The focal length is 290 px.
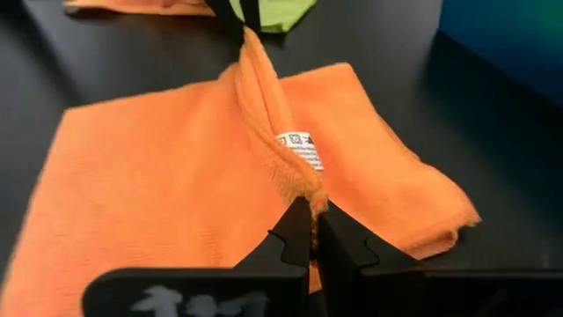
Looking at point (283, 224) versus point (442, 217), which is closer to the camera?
point (283, 224)

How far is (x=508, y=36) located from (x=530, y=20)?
16 mm

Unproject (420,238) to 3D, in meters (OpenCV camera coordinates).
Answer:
(0.062, 0.036, 0.129)

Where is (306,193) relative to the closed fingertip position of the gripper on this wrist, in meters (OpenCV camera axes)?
(-0.001, -0.005, 0.002)

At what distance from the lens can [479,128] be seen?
0.18m

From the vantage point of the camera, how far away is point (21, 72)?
0.25 metres

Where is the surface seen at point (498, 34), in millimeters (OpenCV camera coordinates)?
(162, -94, 211)

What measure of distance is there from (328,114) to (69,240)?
0.539 feet

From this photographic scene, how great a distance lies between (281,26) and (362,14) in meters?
0.08

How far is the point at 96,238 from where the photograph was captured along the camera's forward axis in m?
0.14

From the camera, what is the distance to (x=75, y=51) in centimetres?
27.0

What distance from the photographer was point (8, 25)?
0.32 meters

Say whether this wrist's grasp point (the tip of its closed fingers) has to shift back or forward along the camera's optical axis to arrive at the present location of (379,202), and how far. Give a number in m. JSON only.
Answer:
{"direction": "forward", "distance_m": 0.034}

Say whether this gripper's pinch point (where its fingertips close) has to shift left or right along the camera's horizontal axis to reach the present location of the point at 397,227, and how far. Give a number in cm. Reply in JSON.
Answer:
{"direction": "right", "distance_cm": 4.3}

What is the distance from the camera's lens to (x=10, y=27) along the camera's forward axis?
31.2cm

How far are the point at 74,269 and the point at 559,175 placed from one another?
25.4 centimetres

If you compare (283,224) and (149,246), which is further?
(149,246)

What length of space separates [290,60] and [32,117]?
202 mm

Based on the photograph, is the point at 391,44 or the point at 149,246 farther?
the point at 391,44

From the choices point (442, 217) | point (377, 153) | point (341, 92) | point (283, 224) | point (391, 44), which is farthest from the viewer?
point (391, 44)

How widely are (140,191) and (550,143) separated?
241 millimetres

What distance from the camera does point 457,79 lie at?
0.21 metres

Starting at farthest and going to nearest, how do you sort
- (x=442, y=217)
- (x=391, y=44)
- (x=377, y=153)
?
(x=391, y=44) → (x=377, y=153) → (x=442, y=217)

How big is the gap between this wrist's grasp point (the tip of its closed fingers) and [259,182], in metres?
0.06

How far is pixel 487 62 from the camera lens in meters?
0.22

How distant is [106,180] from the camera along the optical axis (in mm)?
167

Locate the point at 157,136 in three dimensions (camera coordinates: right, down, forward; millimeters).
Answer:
(-84, -15, 188)
